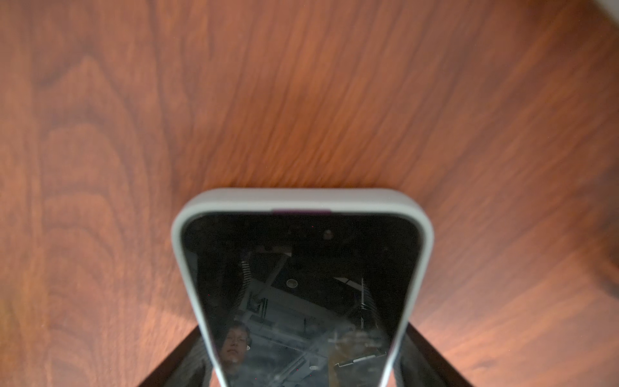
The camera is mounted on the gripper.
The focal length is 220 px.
Depth estimate for the spot at x=535, y=195, please. No need to be exact.
67 millimeters
Check which of the spot at x=218, y=368 and the spot at x=84, y=189 is farther from the camera.
The spot at x=218, y=368
Compute the depth of the spot at x=153, y=256 in camera coordinates. No need to be exact.
77 millimeters
what depth is the spot at x=546, y=260 at
No need to be exact.
79 millimeters
